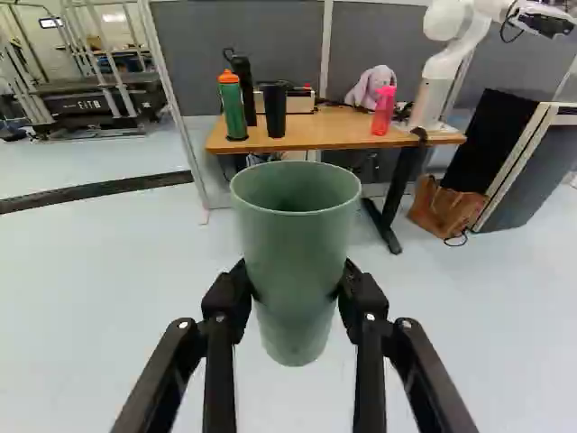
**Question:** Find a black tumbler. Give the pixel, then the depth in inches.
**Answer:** (274,113), 31.5 in

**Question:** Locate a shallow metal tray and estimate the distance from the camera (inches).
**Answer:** not in this picture

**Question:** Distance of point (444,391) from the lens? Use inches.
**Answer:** 3.4

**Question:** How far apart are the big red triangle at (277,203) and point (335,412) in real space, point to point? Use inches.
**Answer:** no big red triangle in view

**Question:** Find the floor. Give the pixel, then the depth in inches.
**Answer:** (108,289), 42.5 in

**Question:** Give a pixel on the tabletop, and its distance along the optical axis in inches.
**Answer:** (347,133), 35.8 in

